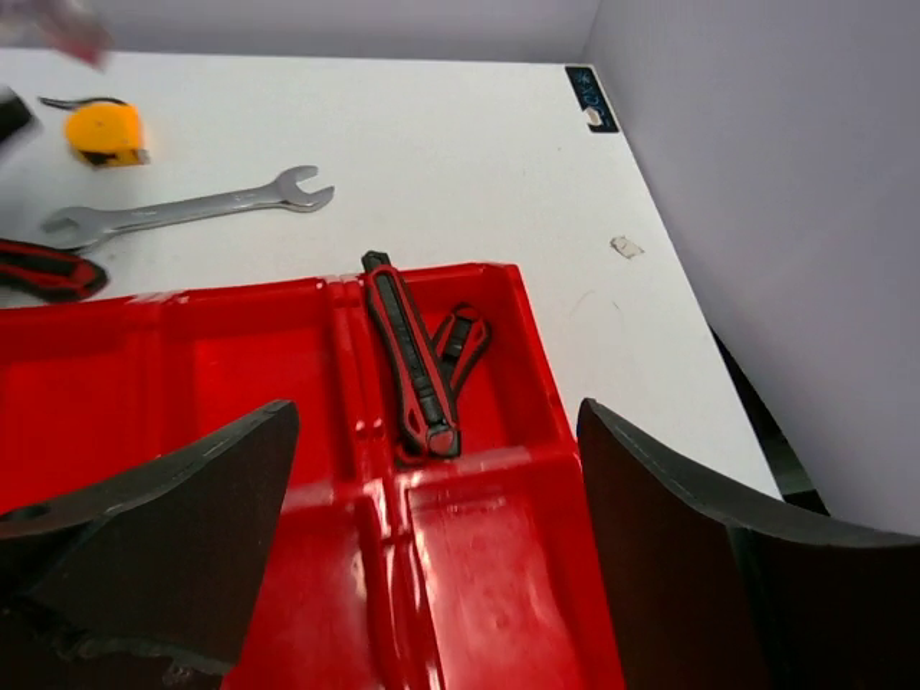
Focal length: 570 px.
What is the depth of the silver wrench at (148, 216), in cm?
44.1
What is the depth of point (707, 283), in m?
0.53
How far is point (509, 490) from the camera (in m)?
0.38
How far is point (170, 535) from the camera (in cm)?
8.5
